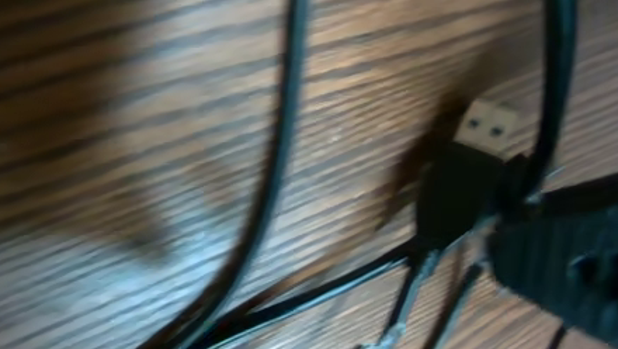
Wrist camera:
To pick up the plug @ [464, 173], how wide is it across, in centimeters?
1.7 centimeters.
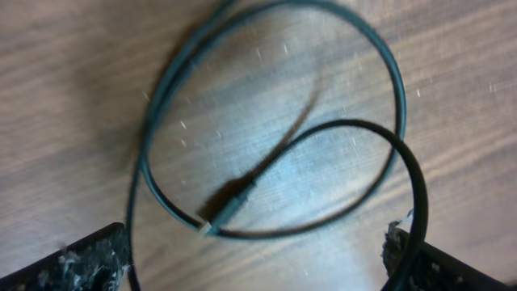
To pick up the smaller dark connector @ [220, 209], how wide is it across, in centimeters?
1.8 centimeters.
